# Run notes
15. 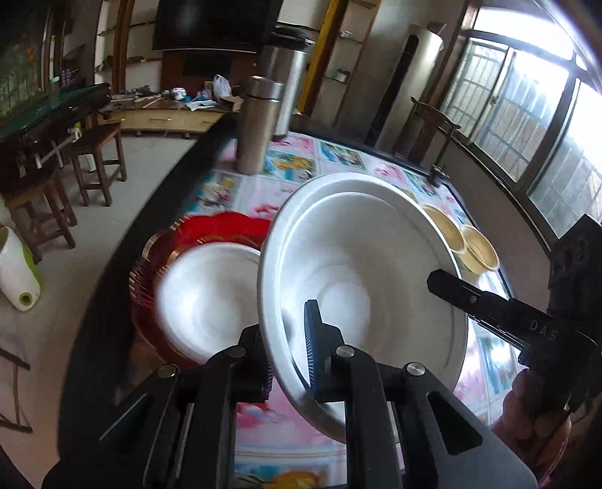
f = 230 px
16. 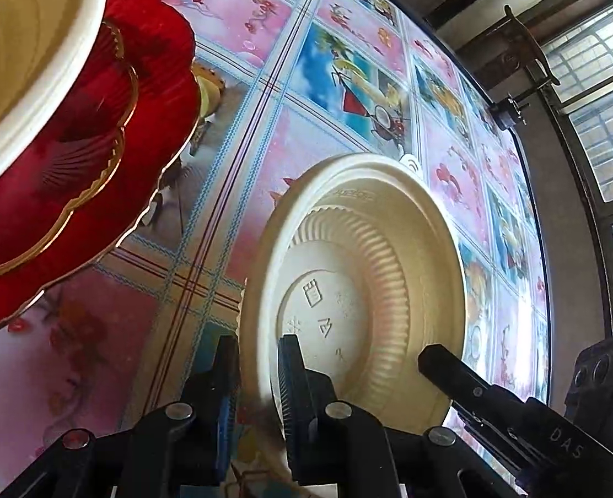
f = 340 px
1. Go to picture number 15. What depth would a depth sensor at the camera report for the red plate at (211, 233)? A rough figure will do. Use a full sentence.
The camera is separated from the red plate at (211, 233) by 27cm.
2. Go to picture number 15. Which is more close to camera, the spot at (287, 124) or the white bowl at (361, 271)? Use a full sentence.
The nearer to the camera, of the spot at (287, 124) and the white bowl at (361, 271), is the white bowl at (361, 271).
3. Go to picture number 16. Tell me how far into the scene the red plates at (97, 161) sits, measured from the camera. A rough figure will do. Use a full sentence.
From where the picture was taken, the red plates at (97, 161) are about 10cm away.
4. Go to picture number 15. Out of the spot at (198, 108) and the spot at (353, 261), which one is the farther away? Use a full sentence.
When the spot at (198, 108) and the spot at (353, 261) are compared by camera distance, the farther is the spot at (198, 108).
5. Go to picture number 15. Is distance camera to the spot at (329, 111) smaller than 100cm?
No.
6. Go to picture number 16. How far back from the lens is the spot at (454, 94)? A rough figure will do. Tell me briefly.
The scene depth at the spot at (454, 94) is 47cm.
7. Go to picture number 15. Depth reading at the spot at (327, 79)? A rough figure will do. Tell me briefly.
From the lens, the spot at (327, 79) is about 185cm away.
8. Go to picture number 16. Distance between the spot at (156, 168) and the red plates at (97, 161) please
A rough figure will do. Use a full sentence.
The real-world distance between the spot at (156, 168) and the red plates at (97, 161) is approximately 3cm.
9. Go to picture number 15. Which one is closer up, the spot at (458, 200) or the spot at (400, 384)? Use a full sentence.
Of the spot at (458, 200) and the spot at (400, 384), the lower depth value goes to the spot at (400, 384).
